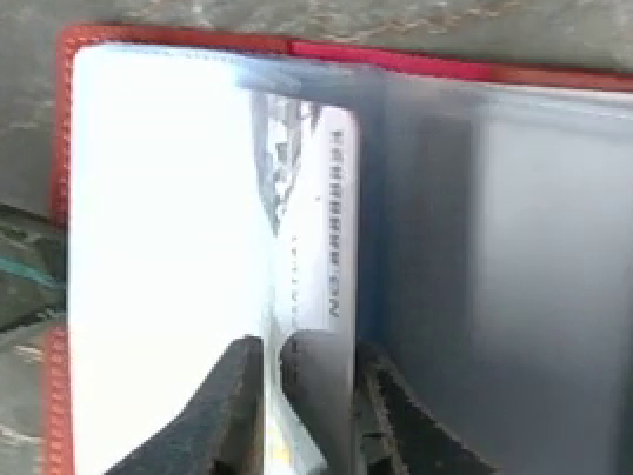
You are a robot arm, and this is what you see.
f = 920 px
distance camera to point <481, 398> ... 5.6 inches
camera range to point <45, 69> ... 8.2 inches
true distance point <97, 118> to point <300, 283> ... 2.3 inches
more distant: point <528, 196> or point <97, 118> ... point <97, 118>
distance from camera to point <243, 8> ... 6.5 inches
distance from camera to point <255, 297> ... 6.1 inches
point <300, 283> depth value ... 5.4 inches
